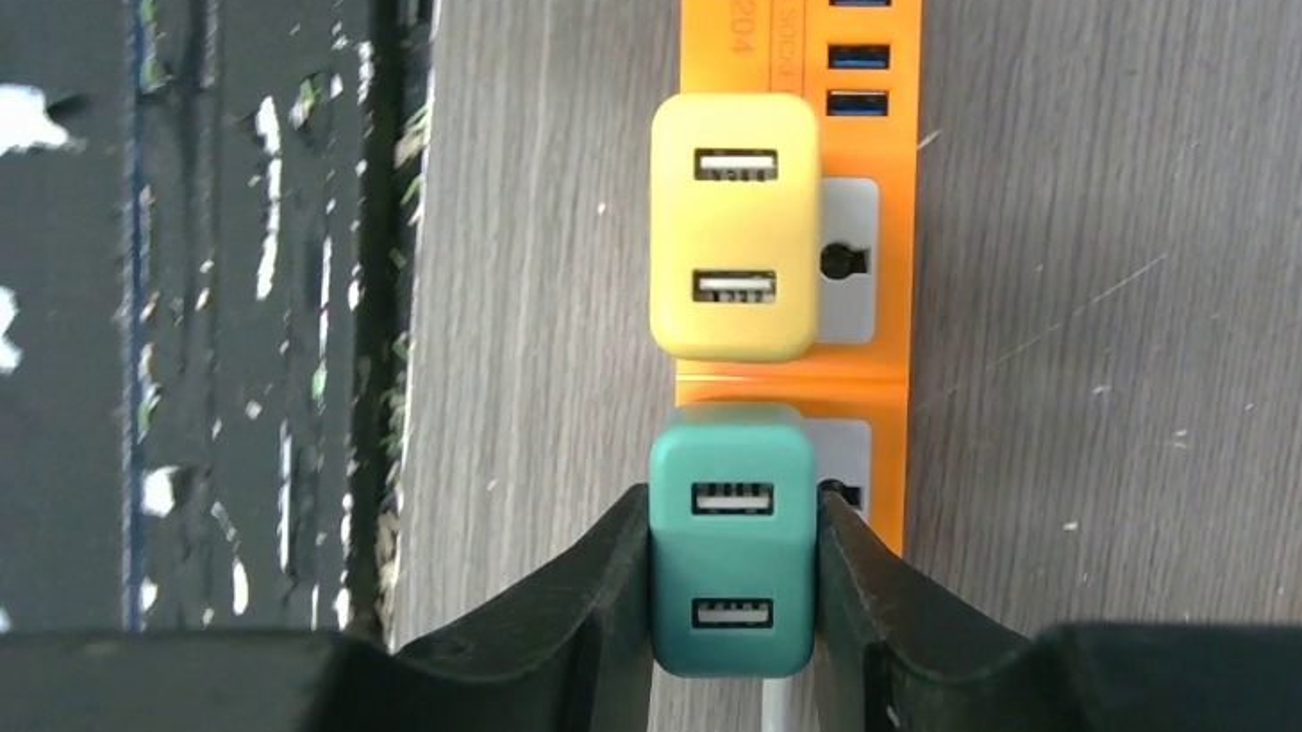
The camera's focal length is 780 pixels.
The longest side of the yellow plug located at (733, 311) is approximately 0.039 m.
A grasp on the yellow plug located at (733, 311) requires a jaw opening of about 0.025 m.
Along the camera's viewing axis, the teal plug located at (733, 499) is 0.118 m out.
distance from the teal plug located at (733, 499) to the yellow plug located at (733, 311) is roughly 0.028 m
